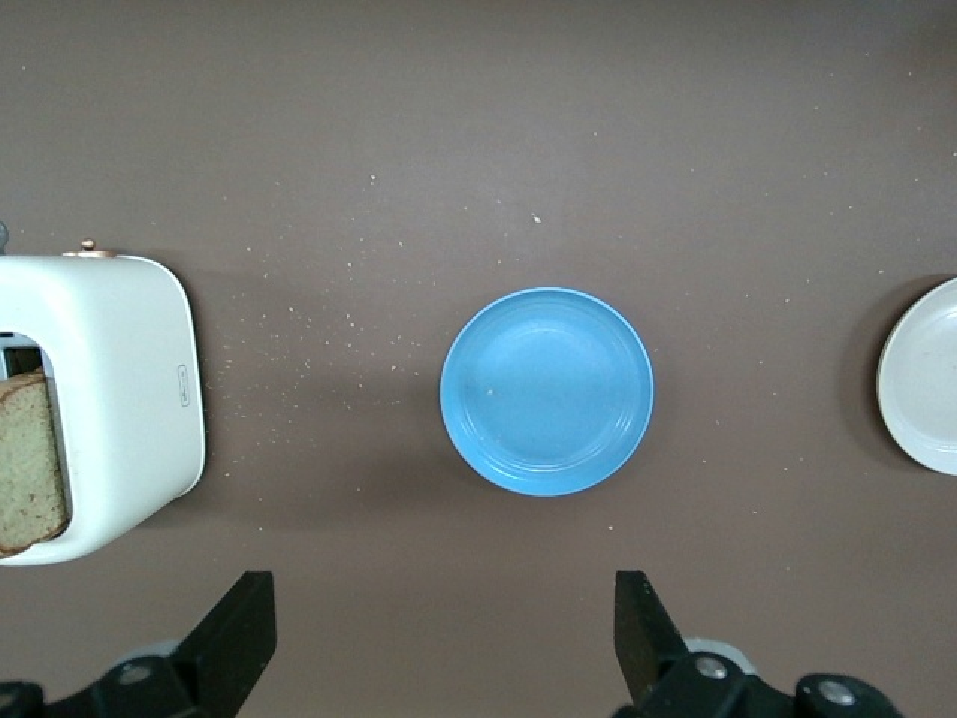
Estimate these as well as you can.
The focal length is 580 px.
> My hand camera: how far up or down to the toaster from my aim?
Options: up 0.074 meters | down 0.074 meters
up 0.074 meters
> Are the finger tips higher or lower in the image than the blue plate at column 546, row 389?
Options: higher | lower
lower
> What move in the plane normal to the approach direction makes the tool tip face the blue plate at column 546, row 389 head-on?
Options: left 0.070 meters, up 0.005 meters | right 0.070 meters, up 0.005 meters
right 0.070 meters, up 0.005 meters
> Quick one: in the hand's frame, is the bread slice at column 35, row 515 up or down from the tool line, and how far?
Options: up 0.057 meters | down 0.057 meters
down 0.057 meters
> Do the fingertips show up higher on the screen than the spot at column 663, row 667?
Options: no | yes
yes
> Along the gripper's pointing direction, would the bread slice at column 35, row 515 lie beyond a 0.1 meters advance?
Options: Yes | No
Yes
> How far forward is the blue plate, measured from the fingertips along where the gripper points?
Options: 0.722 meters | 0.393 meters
0.393 meters
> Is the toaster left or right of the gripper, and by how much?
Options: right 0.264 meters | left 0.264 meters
left 0.264 meters
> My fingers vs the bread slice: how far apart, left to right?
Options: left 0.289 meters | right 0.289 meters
left 0.289 meters
